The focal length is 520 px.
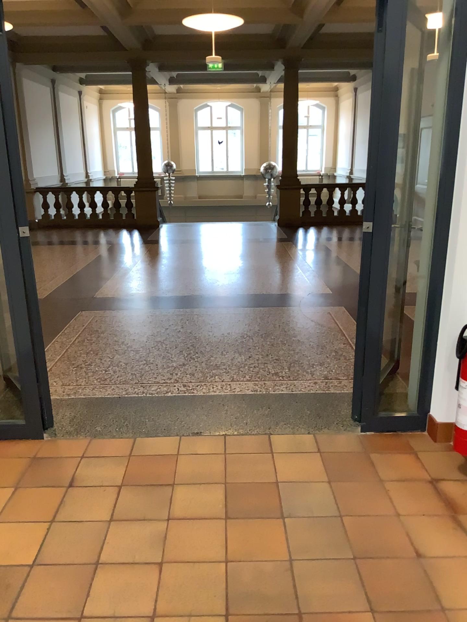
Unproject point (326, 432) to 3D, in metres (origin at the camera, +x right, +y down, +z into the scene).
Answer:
(0.54, 0.74, 2.97)

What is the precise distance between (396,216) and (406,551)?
158 centimetres

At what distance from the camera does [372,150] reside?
2.59 meters

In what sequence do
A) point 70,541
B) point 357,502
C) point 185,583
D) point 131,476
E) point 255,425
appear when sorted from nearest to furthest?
1. point 185,583
2. point 70,541
3. point 357,502
4. point 131,476
5. point 255,425

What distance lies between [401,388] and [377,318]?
728 millimetres

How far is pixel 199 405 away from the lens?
330 centimetres

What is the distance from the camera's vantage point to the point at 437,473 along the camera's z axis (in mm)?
2566

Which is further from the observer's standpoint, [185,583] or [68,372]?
[68,372]

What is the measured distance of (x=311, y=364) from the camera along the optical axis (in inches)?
156

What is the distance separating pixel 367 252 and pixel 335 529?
139cm

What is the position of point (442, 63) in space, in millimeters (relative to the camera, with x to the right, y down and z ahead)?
(1038, -1191, 2549)

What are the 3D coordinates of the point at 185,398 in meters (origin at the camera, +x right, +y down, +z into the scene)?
(-0.31, 0.62, 3.40)

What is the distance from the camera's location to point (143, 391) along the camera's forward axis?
11.5 ft

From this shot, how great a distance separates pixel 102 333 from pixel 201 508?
8.59 ft

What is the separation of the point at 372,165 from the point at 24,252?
1832 mm

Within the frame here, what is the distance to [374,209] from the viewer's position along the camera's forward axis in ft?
8.64

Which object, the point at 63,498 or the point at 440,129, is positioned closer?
the point at 63,498

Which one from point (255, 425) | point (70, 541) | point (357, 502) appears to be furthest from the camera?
point (255, 425)

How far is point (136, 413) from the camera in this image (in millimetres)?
3205

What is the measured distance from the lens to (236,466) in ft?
8.68

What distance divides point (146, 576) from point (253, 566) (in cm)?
41

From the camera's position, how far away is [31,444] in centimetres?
285

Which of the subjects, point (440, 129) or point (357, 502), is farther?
point (440, 129)
